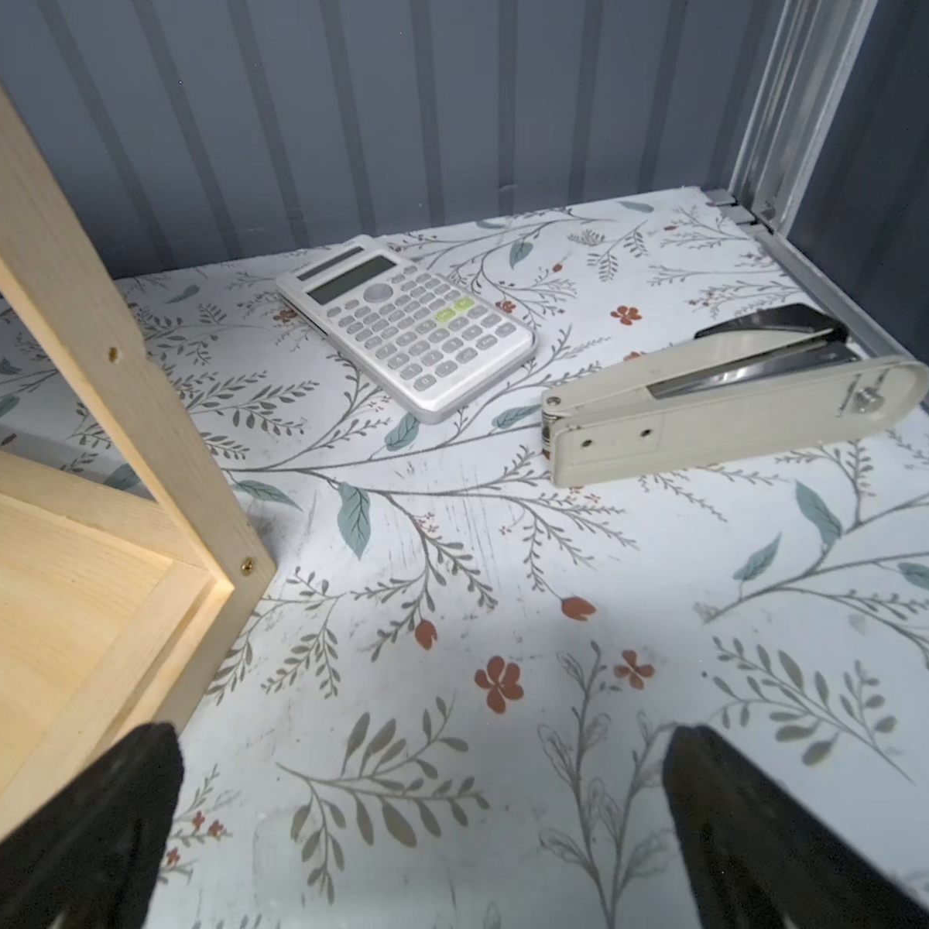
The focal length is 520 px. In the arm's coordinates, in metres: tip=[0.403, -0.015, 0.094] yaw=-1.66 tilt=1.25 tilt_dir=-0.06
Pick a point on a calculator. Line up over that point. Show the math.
Calculator: at (421, 334)
Spot straight below the gripper: (458, 851)
Error right in the image ~ -0.013 m
Error up in the image ~ 0.227 m
Image right, in the arm's axes = (cos(yaw), sin(yaw)) = (cos(-1.66), sin(-1.66)) = (-0.089, -0.996)
Image up, in the arm's axes = (-sin(yaw), cos(yaw)) = (0.996, -0.089)
Move = error right * image right + error up * image up = -0.013 * (-0.089, -0.996) + 0.227 * (0.996, -0.089) = (0.227, -0.007) m
New position = tip + move = (0.403, -0.015) + (0.227, -0.007) = (0.630, -0.022) m
Distance to move = sqrt(0.227**2 + (-0.007)**2) = 0.227 m
Already lined up (within 0.02 m)? 0.227 >= 0.02, so no
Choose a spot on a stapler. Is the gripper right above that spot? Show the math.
Stapler: at (767, 385)
Spot straight below the gripper: (458, 851)
Error right in the image ~ 0.135 m
Error up in the image ~ 0.142 m
Image right, in the arm's axes = (cos(yaw), sin(yaw)) = (cos(-1.66), sin(-1.66)) = (-0.089, -0.996)
Image up, in the arm's axes = (-sin(yaw), cos(yaw)) = (0.996, -0.089)
Move = error right * image right + error up * image up = 0.135 * (-0.089, -0.996) + 0.142 * (0.996, -0.089) = (0.129, -0.147) m
New position = tip + move = (0.403, -0.015) + (0.129, -0.147) = (0.532, -0.162) m
Distance to move = sqrt(0.129**2 + (-0.147)**2) = 0.196 m
Lined up (within 0.02 m)? 0.196 >= 0.02, so no
